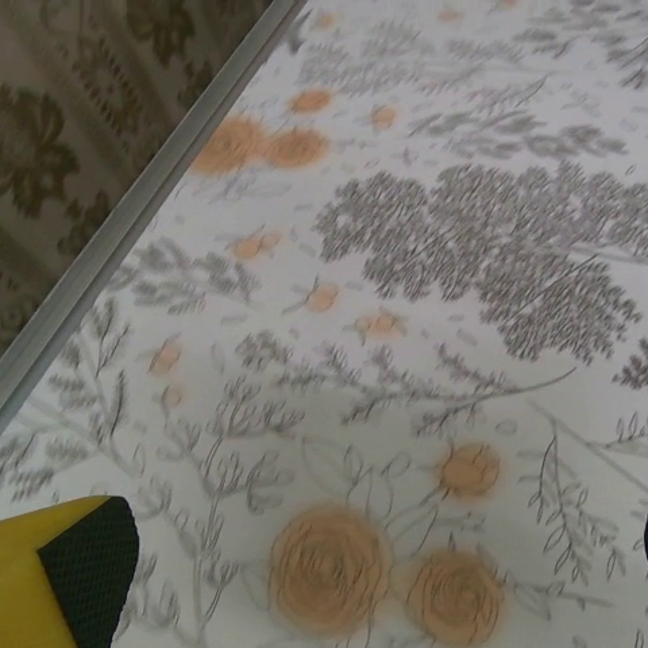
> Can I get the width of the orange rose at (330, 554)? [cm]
About 3.9 centimeters
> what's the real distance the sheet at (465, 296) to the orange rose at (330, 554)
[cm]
About 11.1 centimeters
